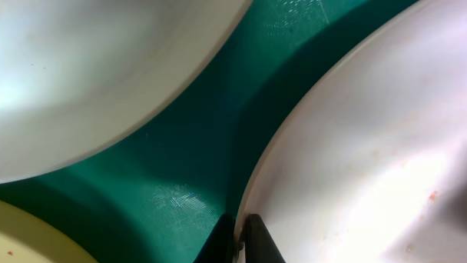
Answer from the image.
**Which way, and how far, should the hand shift sideways to be centered on the plate at column 361, row 154?**
From here, 45 mm to the right.

**What depth does the camera see the plate at column 361, row 154 at?**
The camera is 91 mm from the plate at column 361, row 154.

**Which direction along the image's vertical axis must the gripper shift to point at the plate at column 361, row 154?**
Up in the wrist-cam view.

